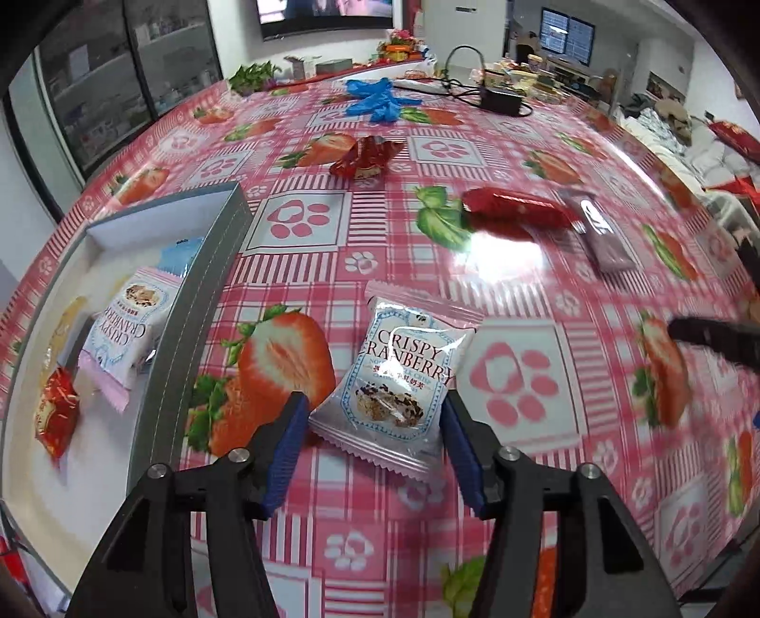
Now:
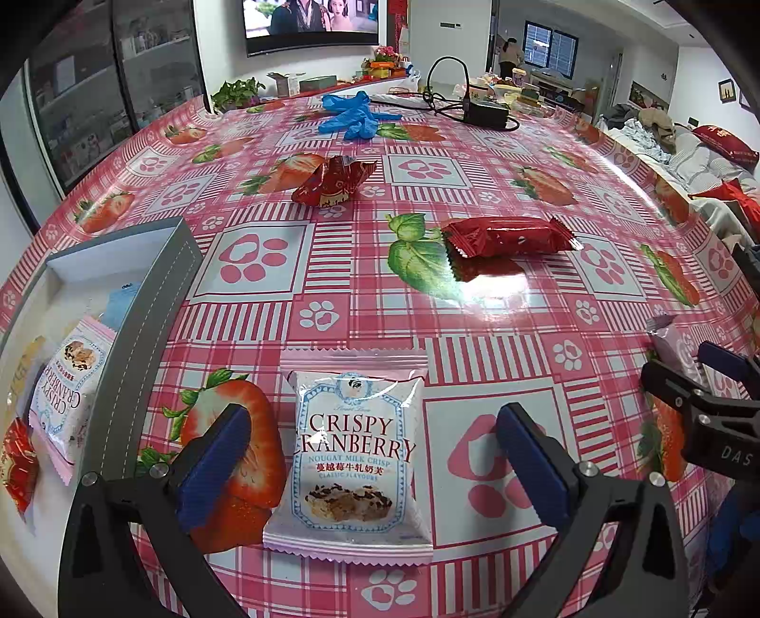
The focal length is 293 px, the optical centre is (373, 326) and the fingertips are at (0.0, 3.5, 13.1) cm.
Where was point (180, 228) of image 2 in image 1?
[236, 191]
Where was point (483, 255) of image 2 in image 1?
[497, 222]
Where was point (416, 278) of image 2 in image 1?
[440, 237]
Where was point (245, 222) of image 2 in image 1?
[288, 190]
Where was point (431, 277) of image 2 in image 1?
[452, 236]
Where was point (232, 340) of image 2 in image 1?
[286, 282]
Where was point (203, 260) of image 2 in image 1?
[252, 221]
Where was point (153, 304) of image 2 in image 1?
[216, 251]
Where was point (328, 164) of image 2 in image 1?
[363, 143]
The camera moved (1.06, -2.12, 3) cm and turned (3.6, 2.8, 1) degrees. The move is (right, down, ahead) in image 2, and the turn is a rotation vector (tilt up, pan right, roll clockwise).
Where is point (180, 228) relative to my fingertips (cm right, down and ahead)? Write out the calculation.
In image 1: (236, 191)
Lens distortion: too large to triangulate
Depth ≈ 13.6 cm
Right of the camera ≈ -11.2 cm
Down from the camera ≈ -5.7 cm
From the fingertips = (right, down, depth) - fingertips = (-11.2, -5.7, 13.6) - (0.0, 3.5, 13.1) = (-11.2, -9.2, 0.5) cm
Between the fingers? no
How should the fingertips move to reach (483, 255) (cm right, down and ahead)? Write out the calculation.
In image 1: (497, 222)
Lens distortion: too large to triangulate
Depth ≈ 15.9 cm
Right of the camera ≈ 6.4 cm
Down from the camera ≈ -4.1 cm
From the fingertips = (right, down, depth) - fingertips = (6.4, -4.1, 15.9) - (0.0, 3.5, 13.1) = (6.4, -7.6, 2.8) cm
Between the fingers? no
